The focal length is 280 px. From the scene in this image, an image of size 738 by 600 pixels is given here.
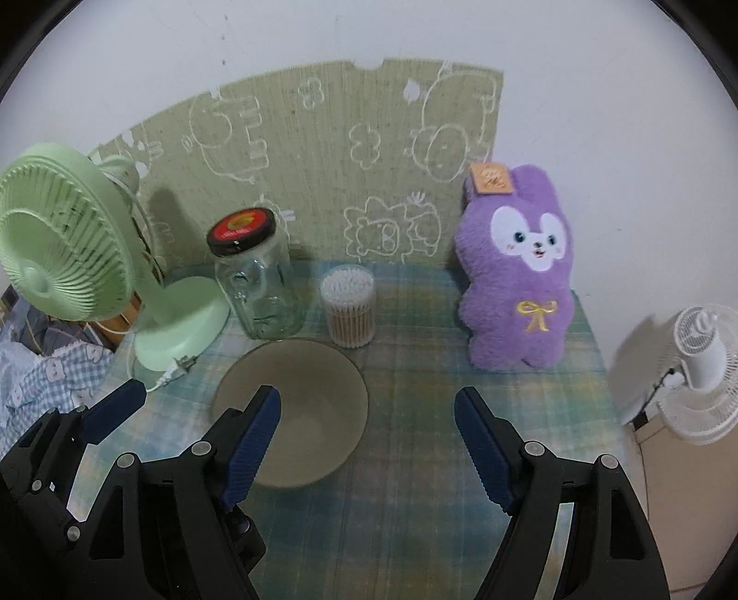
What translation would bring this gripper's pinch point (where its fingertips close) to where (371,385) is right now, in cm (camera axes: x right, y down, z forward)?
(0.4, 3.3, 15.6)

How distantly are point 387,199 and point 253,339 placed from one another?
23.7 cm

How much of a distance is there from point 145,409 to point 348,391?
0.27 metres

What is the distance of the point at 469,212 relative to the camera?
0.26 m

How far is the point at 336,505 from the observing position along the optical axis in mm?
204

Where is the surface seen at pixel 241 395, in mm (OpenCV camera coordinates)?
(-106, 66, 217)

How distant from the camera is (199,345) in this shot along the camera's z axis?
1.046ft

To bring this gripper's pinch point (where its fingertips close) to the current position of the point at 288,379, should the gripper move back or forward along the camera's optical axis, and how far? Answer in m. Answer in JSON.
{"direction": "forward", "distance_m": 0.108}

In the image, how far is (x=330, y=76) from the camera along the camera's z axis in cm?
21.7

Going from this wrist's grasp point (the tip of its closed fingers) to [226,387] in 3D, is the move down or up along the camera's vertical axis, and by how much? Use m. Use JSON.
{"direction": "down", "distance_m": 0.023}

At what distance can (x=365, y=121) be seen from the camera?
25.6cm

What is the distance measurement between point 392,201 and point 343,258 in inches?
4.42

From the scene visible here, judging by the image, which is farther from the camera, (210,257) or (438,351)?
(210,257)

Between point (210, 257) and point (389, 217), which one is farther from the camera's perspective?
point (210, 257)

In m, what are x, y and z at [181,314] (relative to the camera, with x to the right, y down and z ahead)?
(-0.259, -0.004, 0.338)

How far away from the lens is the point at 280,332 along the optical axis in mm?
318

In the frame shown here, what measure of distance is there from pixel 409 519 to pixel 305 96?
1.391ft

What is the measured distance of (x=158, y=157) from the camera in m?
0.28

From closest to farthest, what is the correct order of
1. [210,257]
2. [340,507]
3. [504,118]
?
[340,507] < [504,118] < [210,257]

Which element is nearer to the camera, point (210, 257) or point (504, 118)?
point (504, 118)

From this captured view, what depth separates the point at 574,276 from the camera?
0.36m

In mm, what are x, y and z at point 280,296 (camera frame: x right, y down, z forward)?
(-89, -21, 284)

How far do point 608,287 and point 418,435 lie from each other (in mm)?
422

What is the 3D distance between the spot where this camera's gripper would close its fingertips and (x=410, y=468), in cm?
14.1

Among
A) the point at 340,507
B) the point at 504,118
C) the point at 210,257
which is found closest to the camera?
the point at 340,507

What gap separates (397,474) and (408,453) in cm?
2.3

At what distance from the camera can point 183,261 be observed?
0.43 m
